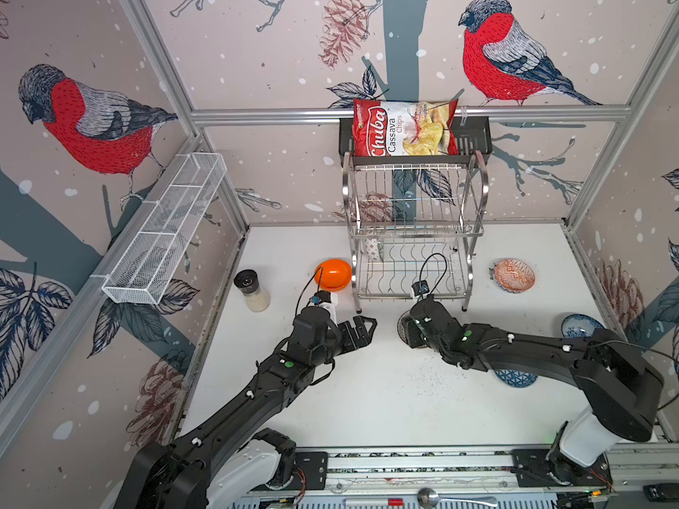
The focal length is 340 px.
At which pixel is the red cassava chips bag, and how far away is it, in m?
(381, 127), 0.904 m
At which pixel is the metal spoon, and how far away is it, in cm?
(427, 498), 68.9 cm
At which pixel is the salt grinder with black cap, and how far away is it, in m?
(247, 283), 0.942 m
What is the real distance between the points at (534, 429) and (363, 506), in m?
0.41
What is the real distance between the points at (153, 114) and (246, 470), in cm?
82.8
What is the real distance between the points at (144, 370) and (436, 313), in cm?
69.4
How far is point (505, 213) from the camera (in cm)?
128.5
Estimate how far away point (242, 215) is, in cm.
125.0
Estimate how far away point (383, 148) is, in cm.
91.1
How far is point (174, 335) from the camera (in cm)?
89.5
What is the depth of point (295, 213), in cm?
126.8
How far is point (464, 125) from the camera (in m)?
0.97
